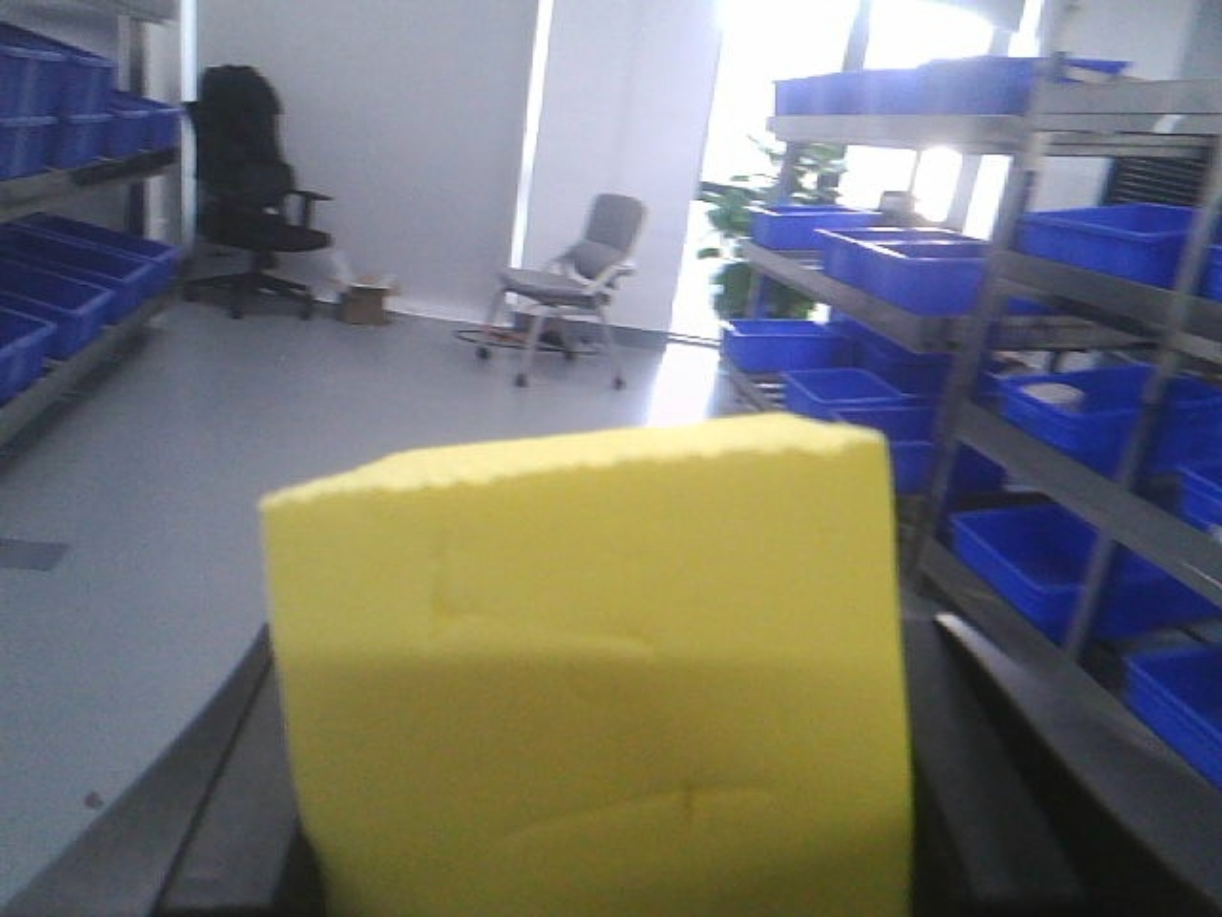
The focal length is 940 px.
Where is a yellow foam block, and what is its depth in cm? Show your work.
Pixel: (583, 652)
Edges: (282, 702), (902, 661)
Span in the image = sqrt((902 - 282)^2 + (702 - 661)^2) = 621 px
Real span ≈ 5.1 cm
Depth = focal length * real span / span in the image = 940 * 5.1 / 621 = 7.7 cm
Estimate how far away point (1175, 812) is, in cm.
7.2
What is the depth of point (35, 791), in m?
1.482
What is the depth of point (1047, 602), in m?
2.183
